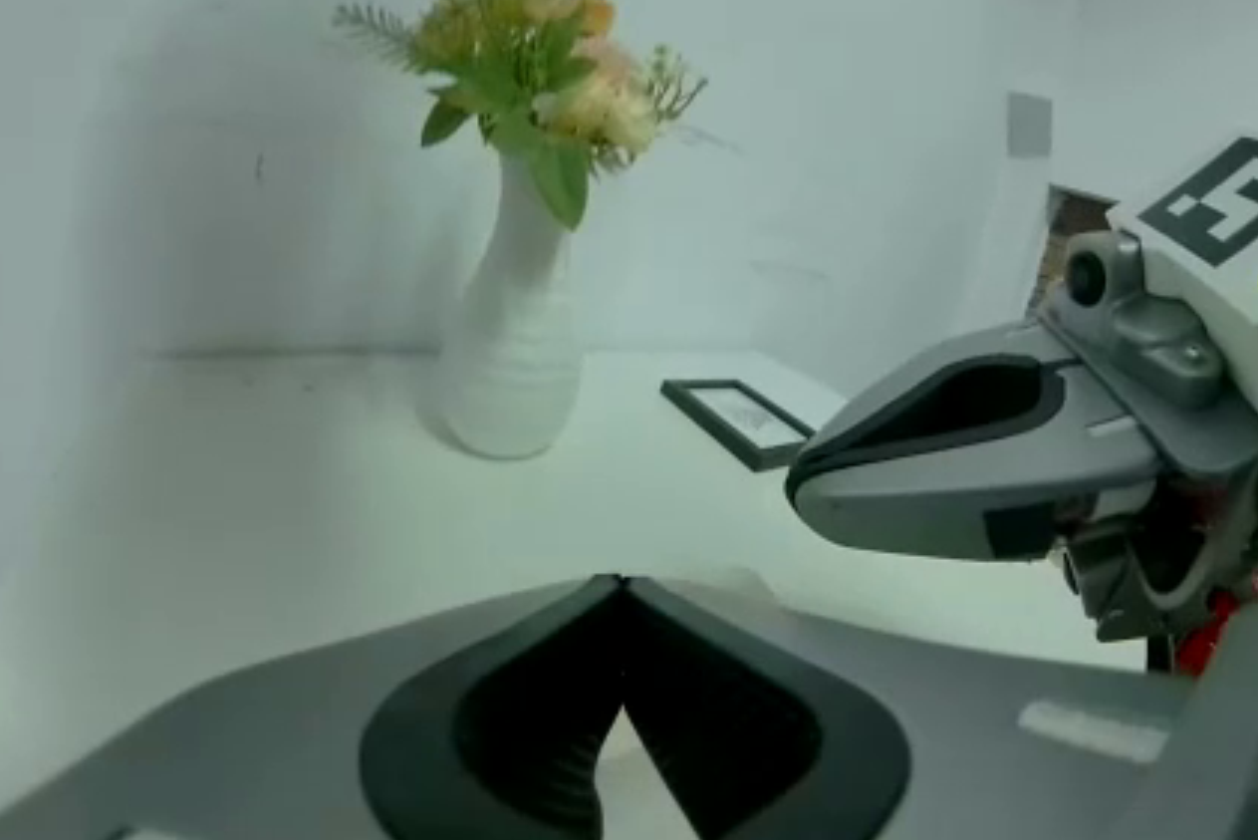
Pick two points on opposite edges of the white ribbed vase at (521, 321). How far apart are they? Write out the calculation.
Actual span ≈ 8.5 cm
Edges: (457, 297), (580, 343)
Apparent span = √((580 − 457)² + (343 − 297)²) = 131 px
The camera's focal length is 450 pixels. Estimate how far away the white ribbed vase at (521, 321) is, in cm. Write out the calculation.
Depth = focal length × actual span / apparent span = 450 × 8.5 / 131 = 29.2 cm
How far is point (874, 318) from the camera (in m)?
0.948
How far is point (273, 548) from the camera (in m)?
0.185
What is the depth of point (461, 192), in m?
0.399
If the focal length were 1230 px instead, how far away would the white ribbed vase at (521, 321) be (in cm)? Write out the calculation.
Depth = focal length × actual span / apparent span = 1230 × 8.5 / 131 = 79.8 cm
